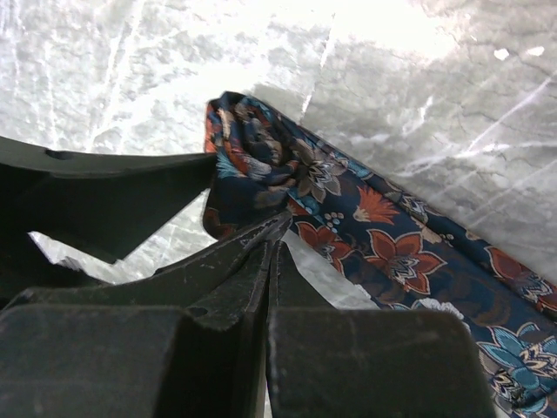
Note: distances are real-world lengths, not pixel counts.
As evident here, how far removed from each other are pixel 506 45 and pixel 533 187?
5.6cm

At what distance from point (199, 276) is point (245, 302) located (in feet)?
0.095

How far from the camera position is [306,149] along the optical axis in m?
0.170

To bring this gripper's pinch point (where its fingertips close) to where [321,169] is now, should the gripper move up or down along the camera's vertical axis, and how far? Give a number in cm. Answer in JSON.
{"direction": "up", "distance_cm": 3.7}

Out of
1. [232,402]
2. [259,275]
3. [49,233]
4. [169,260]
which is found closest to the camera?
[232,402]

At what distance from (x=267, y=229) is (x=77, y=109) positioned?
0.221 metres

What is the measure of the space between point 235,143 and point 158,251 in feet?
0.530

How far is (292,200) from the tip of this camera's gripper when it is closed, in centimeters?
4.2

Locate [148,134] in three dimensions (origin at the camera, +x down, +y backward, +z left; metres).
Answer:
(-0.051, -0.239, 0.096)

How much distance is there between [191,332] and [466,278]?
14.2 centimetres

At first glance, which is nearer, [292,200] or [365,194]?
[365,194]

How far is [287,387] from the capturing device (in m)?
0.029

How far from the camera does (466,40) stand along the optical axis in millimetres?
133

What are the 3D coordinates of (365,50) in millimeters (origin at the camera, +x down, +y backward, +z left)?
(-71, -153, -36)

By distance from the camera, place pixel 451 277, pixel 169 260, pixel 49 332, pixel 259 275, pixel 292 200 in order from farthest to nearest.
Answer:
pixel 169 260 → pixel 292 200 → pixel 451 277 → pixel 259 275 → pixel 49 332

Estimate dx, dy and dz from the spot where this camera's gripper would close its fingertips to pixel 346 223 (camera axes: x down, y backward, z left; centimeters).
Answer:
(-1.0, -1.9, -3.6)

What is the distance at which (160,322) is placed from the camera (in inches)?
1.31

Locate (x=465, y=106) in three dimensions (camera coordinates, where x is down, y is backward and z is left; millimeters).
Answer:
(-42, -141, -75)

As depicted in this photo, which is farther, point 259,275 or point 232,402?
point 259,275

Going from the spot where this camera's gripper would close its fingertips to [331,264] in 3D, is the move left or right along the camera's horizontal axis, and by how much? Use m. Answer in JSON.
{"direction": "right", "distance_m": 0.032}

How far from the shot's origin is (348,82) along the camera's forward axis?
0.161 meters

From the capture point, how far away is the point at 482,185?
0.146 meters

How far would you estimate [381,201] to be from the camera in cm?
15.9

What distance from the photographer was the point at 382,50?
5.89 inches

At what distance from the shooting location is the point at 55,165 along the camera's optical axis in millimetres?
116

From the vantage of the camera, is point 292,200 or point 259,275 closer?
point 259,275

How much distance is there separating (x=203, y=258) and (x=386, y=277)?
0.319ft
